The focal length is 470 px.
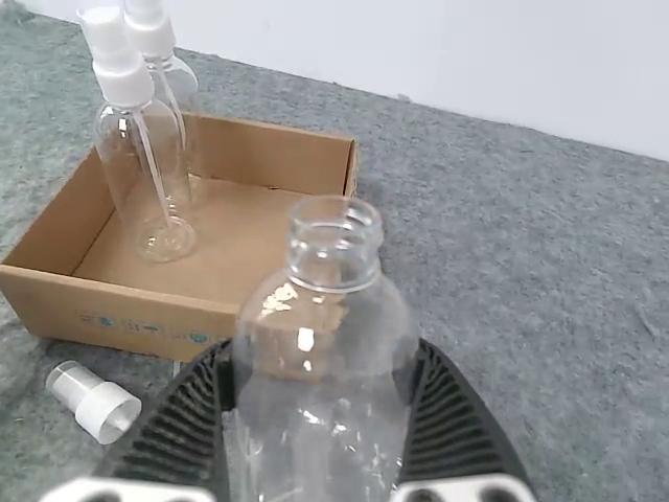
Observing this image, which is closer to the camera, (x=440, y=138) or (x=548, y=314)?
(x=548, y=314)

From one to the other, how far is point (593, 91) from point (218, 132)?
0.339 m

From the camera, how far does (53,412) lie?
0.224 m

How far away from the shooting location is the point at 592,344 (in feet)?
0.972

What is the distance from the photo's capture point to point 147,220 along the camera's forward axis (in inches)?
10.89

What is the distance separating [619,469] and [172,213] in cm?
28.2

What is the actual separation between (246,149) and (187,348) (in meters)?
0.150

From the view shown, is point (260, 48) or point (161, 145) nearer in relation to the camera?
point (161, 145)

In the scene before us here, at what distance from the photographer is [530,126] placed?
47.0cm

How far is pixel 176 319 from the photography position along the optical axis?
0.718ft

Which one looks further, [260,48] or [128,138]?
[260,48]

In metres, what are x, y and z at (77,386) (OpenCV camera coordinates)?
(-0.123, 0.062, 0.218)

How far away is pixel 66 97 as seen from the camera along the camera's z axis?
15.77 inches

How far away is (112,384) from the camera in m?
0.223

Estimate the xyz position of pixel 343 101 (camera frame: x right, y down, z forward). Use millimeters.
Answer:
(-2, -146, 458)

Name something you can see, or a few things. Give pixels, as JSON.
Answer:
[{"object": "open bottle", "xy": [318, 314]}]

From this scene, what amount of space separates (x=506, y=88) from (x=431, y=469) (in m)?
0.435

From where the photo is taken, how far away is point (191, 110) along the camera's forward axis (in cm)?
28.2
